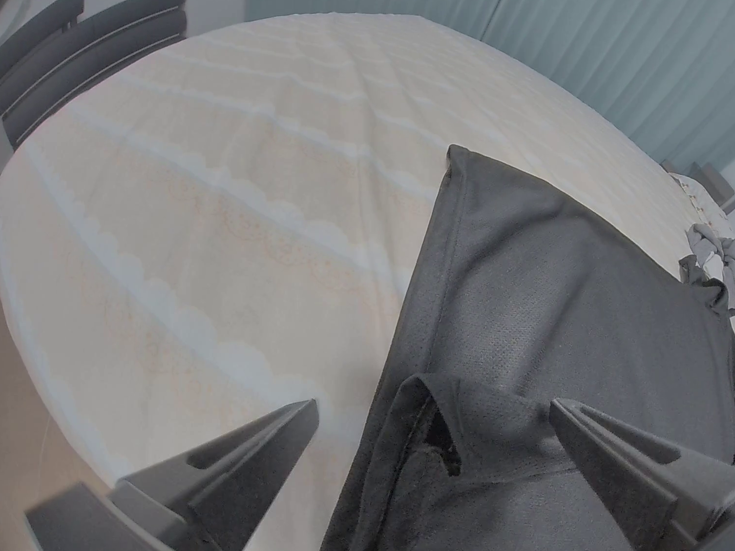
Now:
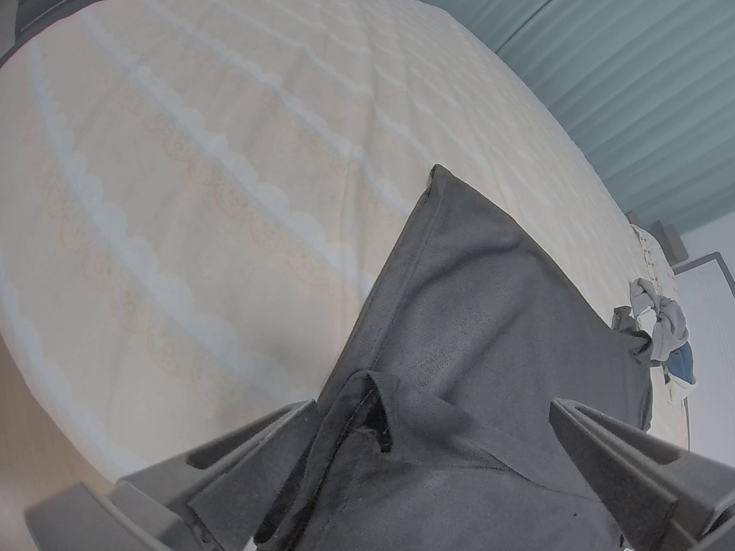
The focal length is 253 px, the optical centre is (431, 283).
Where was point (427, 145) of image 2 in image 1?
[435, 131]
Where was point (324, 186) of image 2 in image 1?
[336, 190]
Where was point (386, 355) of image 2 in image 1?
[439, 354]
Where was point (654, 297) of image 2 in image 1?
[714, 241]
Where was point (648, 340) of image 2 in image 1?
[721, 287]
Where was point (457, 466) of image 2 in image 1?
[548, 472]
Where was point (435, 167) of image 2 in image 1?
[451, 148]
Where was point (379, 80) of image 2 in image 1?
[371, 85]
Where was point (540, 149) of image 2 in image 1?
[554, 115]
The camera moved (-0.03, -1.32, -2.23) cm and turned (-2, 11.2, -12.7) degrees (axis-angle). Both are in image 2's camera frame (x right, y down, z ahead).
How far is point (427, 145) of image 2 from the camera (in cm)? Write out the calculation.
Match in image 1: (435, 131)
Lens distortion: too large to triangulate
Estimated depth ≈ 24.2 cm
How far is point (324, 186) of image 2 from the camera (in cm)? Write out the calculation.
Match in image 1: (336, 190)
Lens distortion: too large to triangulate
Estimated depth ≈ 15.6 cm
